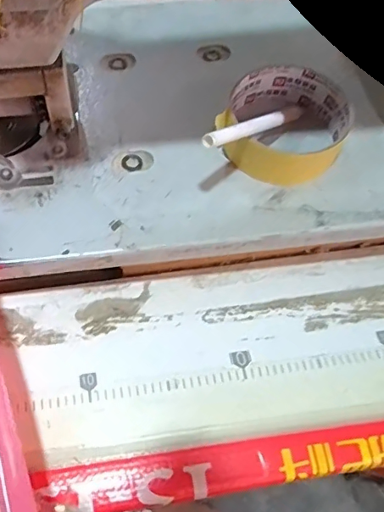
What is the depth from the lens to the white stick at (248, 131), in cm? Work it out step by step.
Opposite edges: (202, 143), (284, 115)
True size across the view ≈ 5.2 cm
Apparent size = √((284 − 202)² + (143 − 115)²) = 87 px
Focal length ≈ 480 px
Distance = focal length × true size ÷ apparent size = 480 × 5.2 ÷ 87 = 28.7 cm
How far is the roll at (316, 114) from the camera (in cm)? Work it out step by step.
Opposite edges: (215, 125), (352, 125)
True size across the view ≈ 9.3 cm
Apparent size = 352 − 215 = 137 px
Distance = focal length × true size ÷ apparent size = 480 × 9.3 ÷ 137 = 32.6 cm
